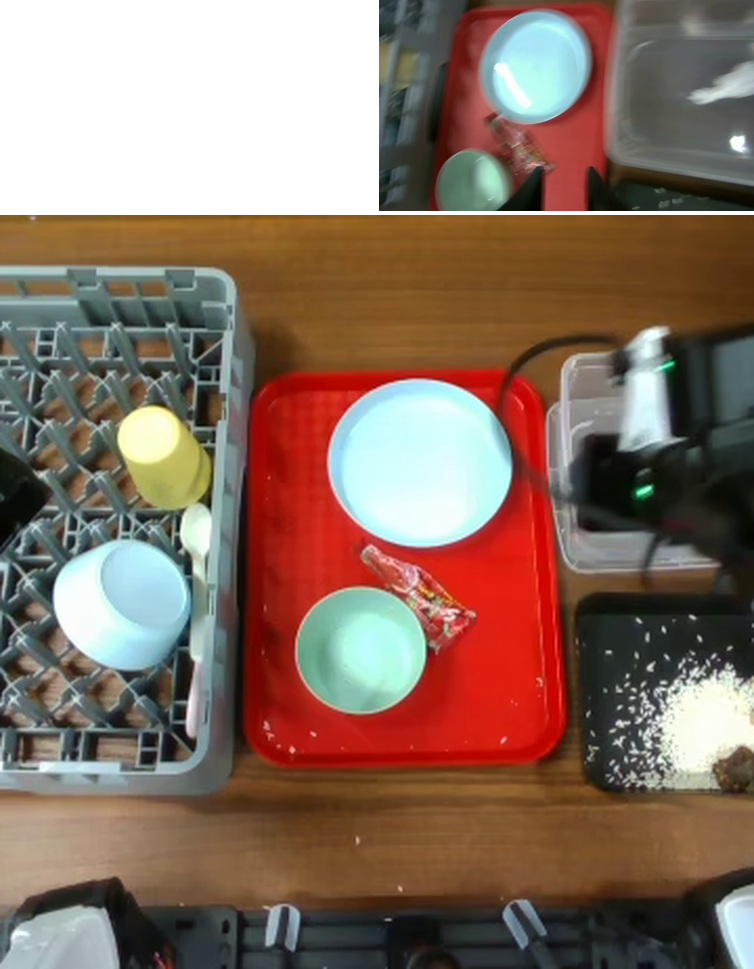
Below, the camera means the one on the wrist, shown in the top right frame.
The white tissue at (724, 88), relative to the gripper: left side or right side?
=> My answer: right.
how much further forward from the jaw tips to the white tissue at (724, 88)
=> Looks like 17.2 cm.
